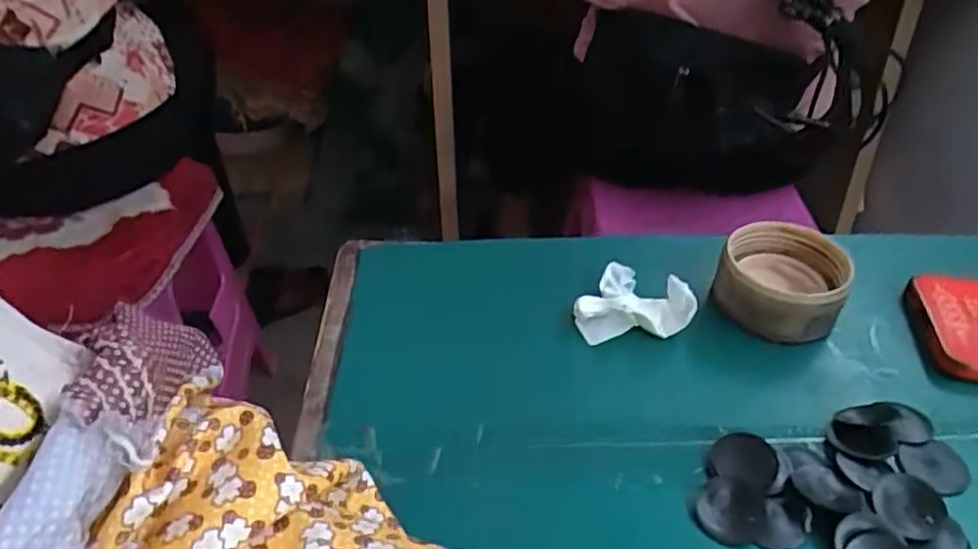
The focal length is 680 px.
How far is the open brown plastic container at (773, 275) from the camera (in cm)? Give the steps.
Opposite edges: (712, 280), (853, 280)
Physical size ≈ 7.8 cm
Apparent size = 853 − 712 = 141 px
Depth = focal length × physical size / apparent size = 680 × 7.8 / 141 = 37.6 cm
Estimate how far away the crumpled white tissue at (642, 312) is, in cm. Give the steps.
Opposite edges: (572, 313), (697, 300)
Physical size ≈ 6.8 cm
Apparent size = √((697 − 572)² + (313 − 300)²) = 126 px
Depth = focal length × physical size / apparent size = 680 × 6.8 / 126 = 36.7 cm
